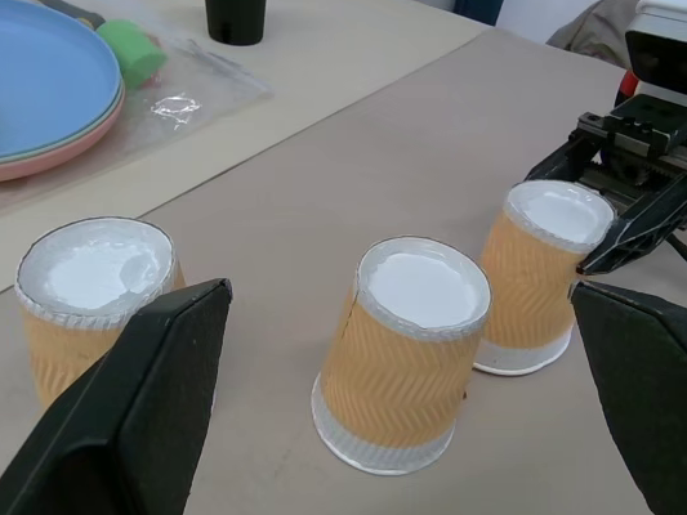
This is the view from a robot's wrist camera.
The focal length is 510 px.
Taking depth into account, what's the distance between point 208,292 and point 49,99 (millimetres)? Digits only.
373

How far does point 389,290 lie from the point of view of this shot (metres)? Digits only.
0.194

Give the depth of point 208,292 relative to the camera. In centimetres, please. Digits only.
9.1

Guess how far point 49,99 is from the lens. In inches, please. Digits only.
15.1

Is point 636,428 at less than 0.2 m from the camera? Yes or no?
Yes.

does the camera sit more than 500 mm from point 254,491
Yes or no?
No.

